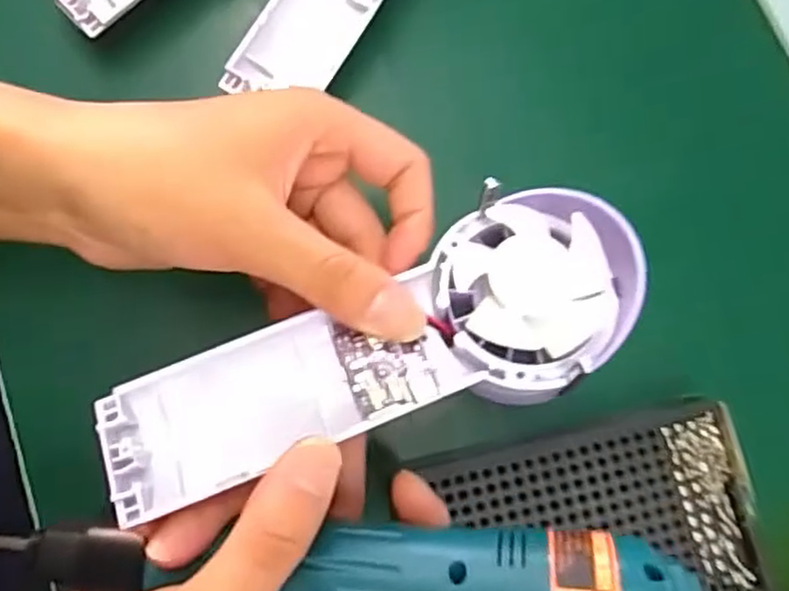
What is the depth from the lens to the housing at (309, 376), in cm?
22.0
